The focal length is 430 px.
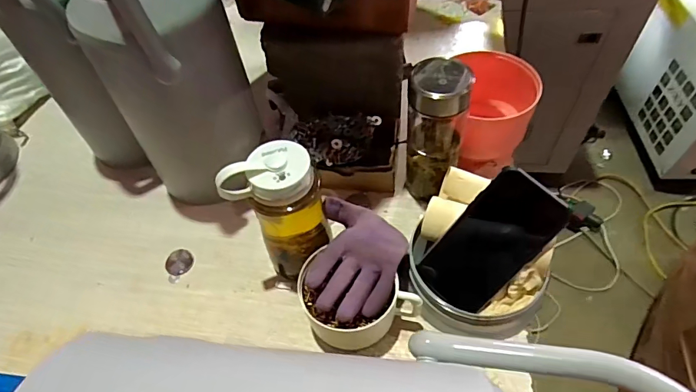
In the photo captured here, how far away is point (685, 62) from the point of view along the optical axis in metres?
1.245

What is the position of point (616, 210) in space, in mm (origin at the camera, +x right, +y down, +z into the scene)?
(855, 45, 1358)

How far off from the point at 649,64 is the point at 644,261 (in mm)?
644

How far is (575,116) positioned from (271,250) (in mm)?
1018

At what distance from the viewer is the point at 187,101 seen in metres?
0.529

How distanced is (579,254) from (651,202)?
325 millimetres

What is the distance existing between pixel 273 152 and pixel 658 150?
4.663 feet

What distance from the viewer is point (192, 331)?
520 millimetres

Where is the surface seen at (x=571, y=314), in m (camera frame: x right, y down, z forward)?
(0.775, 0.412, 1.481)

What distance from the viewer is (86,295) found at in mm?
568

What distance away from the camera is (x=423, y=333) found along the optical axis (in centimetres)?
31.8

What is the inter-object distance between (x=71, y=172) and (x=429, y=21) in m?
0.711

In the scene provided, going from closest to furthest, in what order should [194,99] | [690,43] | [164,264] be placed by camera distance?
[194,99] → [164,264] → [690,43]

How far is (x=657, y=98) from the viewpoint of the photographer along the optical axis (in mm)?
1365

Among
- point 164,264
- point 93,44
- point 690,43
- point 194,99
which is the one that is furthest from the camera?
point 690,43

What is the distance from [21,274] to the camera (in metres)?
0.590

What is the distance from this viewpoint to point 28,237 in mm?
627

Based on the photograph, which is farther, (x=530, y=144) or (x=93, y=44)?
(x=530, y=144)

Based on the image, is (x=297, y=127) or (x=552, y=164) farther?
(x=552, y=164)

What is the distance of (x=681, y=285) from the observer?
0.837 metres

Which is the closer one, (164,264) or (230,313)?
(230,313)

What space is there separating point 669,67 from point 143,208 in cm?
150.2

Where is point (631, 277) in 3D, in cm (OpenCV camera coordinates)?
(81.9, 23.4, 123.0)
